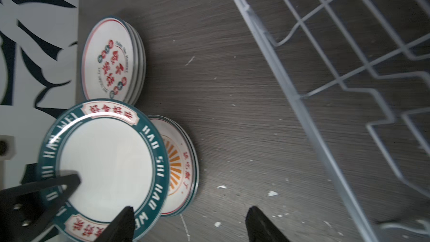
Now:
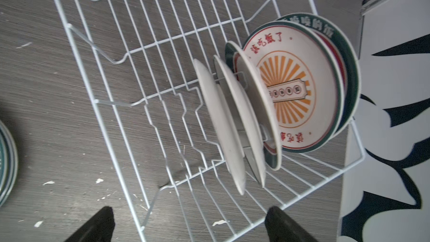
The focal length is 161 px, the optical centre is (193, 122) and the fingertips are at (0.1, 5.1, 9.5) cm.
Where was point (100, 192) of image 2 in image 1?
[276, 208]
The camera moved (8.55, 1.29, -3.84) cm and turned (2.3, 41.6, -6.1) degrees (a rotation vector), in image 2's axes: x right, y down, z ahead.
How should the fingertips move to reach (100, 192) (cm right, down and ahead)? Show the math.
In image 1: (276, 208)
Lens distortion: small
With the camera's turn undone = (276, 208) rotated by (-2.3, -41.6, 6.1) degrees = (143, 212)
Shift in x = 143 - 100 = 43 px
Pixels from centre = 143 - 193 = -50 px
Depth = (focal length * move right - pixels from centre * move ahead) / shift = (161 * 8.55 - (-50) * (-3.84)) / 43 = (1376.55 - 192) / 43 = 1184.55 / 43 = 27.5 cm
Right of the camera ≈ -15.7 cm
Down from the camera ≈ 11.2 cm
From the fingertips = (right, down, depth) - fingertips = (-15.7, 11.2, 27.5) - (0.1, 5.1, 9.5) = (-15.8, 6.1, 18.0) cm
Between the fingers? no
